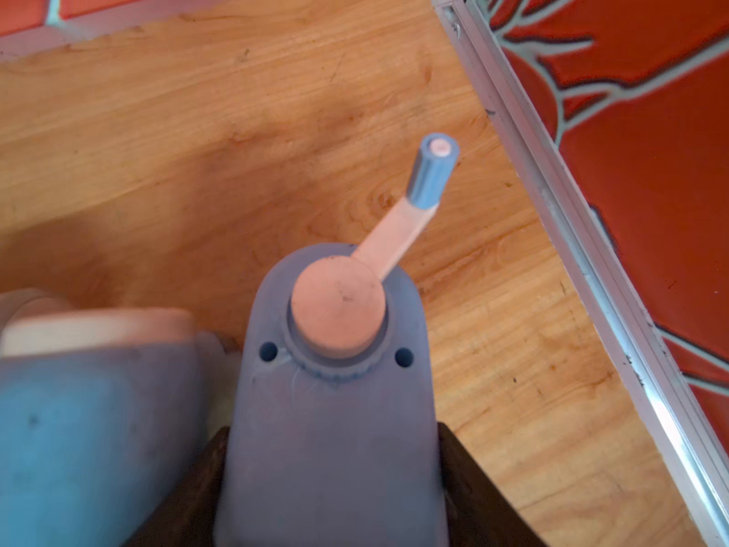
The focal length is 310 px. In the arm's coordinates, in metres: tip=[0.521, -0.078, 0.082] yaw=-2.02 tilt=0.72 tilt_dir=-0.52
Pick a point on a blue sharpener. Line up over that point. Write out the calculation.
Blue sharpener: at (332, 402)
Where the gripper would land: (328, 406)
Offset right in the picture ≈ -0.002 m
Offset up in the picture ≈ 0.013 m
Picture right, in the arm's axes = (cos(yaw), sin(yaw)) = (cos(-2.02), sin(-2.02)) = (-0.434, -0.901)
Picture up, in the arm's axes = (-sin(yaw), cos(yaw)) = (0.901, -0.434)
Move = offset right * picture right + offset up * picture up = -0.002 * (-0.434, -0.901) + 0.013 * (0.901, -0.434) = (0.013, -0.004) m
New position = tip + move = (0.521, -0.078) + (0.013, -0.004) = (0.534, -0.082) m
Distance to move = sqrt(0.013^2 + (-0.004)^2) = 0.014 m
Already lined up (within 0.02 m)? 0.014 < 0.02, so yes
